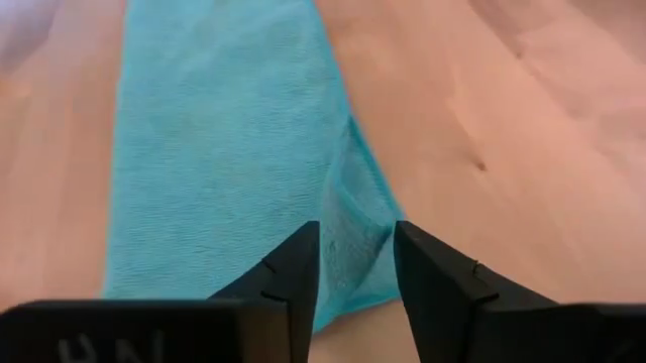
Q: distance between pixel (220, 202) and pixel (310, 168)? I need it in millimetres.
about 51 mm
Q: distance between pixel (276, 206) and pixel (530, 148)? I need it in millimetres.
about 126 mm
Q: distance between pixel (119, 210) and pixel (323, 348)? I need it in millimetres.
about 138 mm
